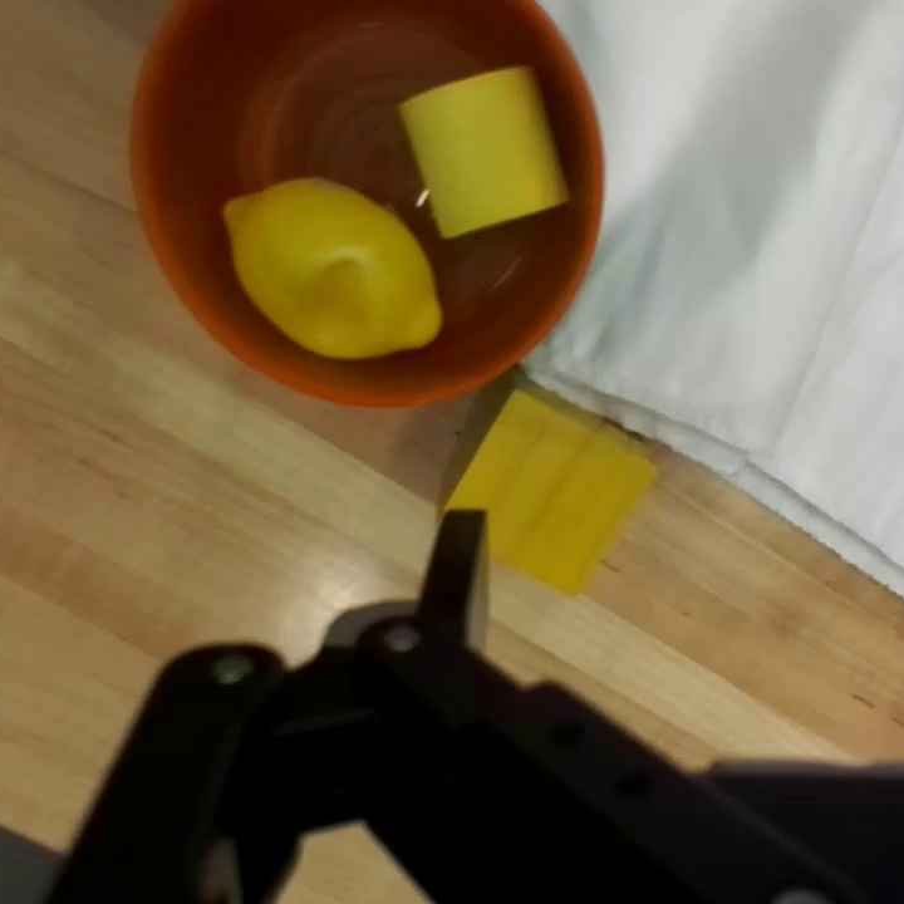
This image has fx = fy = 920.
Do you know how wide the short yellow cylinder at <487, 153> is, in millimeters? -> roughly 35 millimeters
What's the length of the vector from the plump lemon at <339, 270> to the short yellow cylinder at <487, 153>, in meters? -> roughly 0.048 meters
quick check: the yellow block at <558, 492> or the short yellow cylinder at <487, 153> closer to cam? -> the short yellow cylinder
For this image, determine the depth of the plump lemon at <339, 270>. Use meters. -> roughly 0.233 meters
